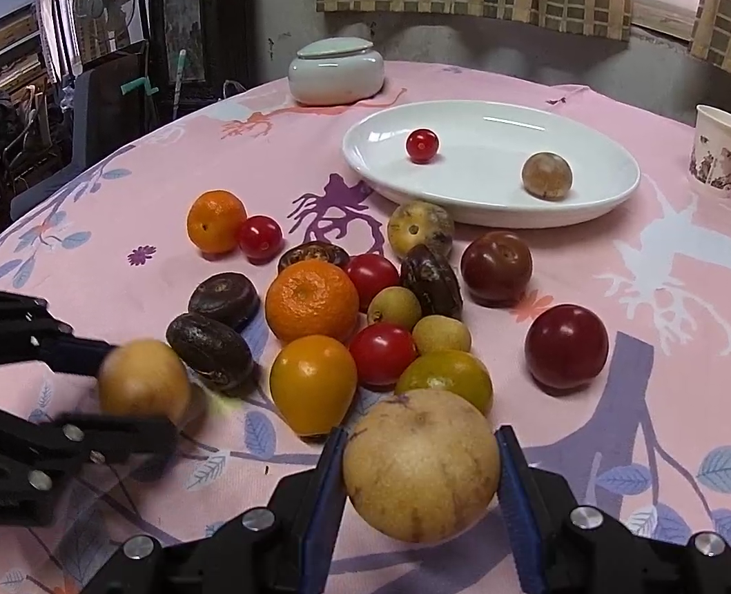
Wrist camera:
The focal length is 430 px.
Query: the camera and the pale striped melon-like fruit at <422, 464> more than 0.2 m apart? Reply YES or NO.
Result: NO.
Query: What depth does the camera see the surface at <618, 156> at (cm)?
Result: 32.2 cm.
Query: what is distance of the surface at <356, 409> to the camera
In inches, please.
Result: 7.4 in.
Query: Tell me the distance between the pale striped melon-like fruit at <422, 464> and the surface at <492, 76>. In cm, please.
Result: 69.5 cm.
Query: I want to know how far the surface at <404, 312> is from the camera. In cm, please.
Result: 20.4 cm.
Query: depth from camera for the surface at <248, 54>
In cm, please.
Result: 140.1 cm.
